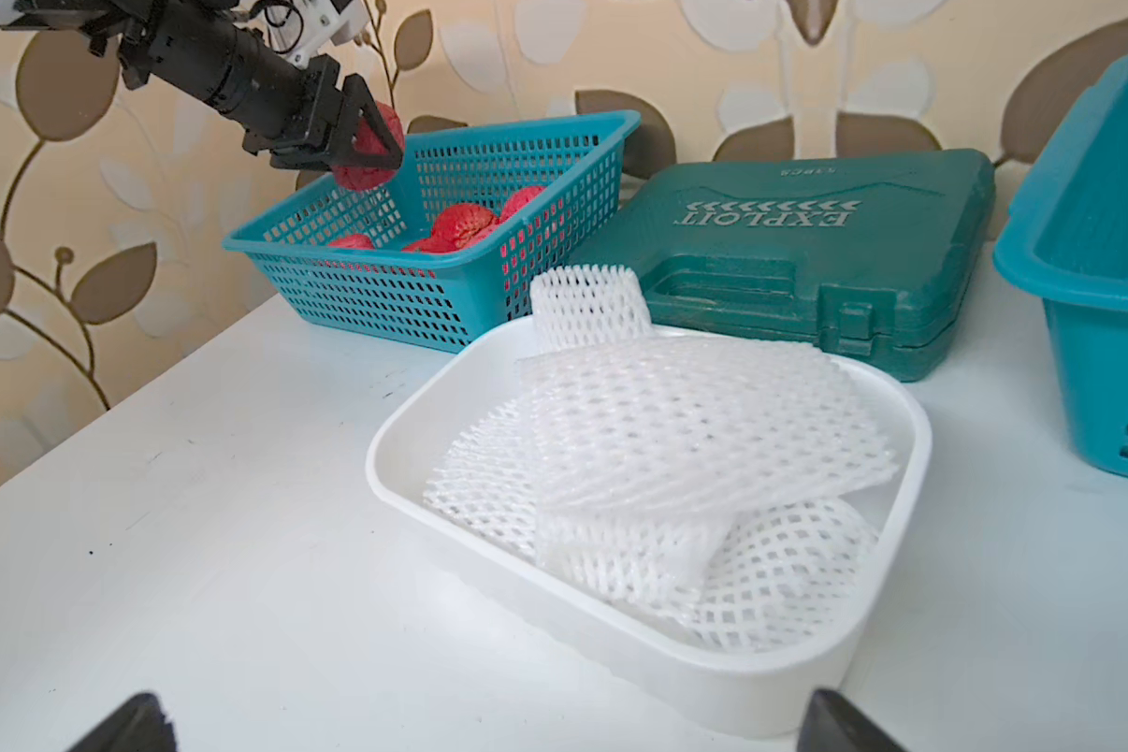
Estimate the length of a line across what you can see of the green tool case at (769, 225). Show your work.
Actual span ≈ 24.3 cm
Edges: (635, 194), (970, 272)
Span in pixels = √((970 − 635)² + (272 − 194)²) = 344 px
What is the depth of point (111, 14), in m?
0.406
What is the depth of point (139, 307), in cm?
73.5
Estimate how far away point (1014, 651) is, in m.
0.233
